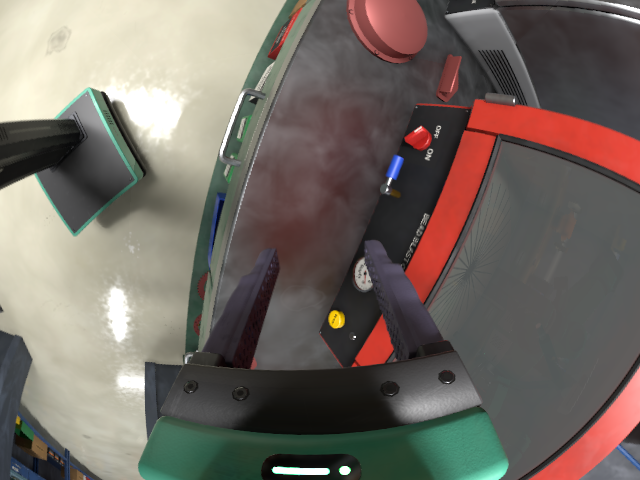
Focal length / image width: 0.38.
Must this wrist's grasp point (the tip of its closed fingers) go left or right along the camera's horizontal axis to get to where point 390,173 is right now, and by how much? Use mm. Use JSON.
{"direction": "right", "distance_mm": 95}

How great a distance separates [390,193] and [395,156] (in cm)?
5.3

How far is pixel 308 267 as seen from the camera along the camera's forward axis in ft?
1.266

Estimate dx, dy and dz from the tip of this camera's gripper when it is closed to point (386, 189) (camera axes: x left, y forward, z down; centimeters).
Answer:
(-8.9, 14.9, -7.9)

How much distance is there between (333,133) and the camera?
30.7 centimetres

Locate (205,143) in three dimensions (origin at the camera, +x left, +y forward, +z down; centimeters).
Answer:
(52.0, 96.0, -43.8)

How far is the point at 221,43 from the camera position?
772mm

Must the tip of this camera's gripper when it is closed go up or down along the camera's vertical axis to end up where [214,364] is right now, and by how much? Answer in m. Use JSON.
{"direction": "down", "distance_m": 0.031}

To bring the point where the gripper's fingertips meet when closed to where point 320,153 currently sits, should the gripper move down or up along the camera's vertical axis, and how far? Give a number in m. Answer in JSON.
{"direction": "up", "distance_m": 0.127}

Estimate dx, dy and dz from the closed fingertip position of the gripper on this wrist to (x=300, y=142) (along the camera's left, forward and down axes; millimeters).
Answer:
(26, 125, -135)

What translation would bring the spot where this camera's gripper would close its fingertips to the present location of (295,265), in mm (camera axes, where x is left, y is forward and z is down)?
(39, 204, 29)

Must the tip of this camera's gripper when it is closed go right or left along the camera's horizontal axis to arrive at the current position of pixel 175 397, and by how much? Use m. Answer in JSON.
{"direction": "left", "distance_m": 0.039}

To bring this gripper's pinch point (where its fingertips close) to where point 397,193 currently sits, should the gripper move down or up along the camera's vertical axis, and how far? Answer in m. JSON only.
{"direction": "up", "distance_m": 0.077}

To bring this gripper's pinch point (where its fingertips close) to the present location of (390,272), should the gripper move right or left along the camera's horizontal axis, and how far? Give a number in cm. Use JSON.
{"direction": "right", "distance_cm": 3.5}

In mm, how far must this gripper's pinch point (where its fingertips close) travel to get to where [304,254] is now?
205

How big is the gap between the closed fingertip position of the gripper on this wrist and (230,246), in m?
0.186

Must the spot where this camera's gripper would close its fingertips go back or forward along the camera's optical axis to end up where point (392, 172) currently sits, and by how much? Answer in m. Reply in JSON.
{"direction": "forward", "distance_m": 0.143}

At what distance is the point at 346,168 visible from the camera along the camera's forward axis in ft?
1.116
